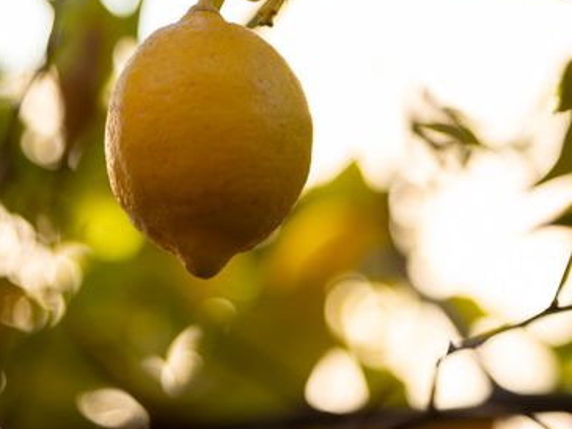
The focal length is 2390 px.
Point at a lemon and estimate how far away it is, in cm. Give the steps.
Location: (206, 139)
Opposite edges: (206, 10), (206, 277)
Apparent size = 277 - 10 = 267 px
Real size ≈ 8.3 cm
Depth = focal length * real size / apparent size = 2390 * 8.3 / 267 = 74.3 cm
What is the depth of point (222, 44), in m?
0.741
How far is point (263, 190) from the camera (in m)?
0.734
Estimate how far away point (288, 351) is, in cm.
111.7
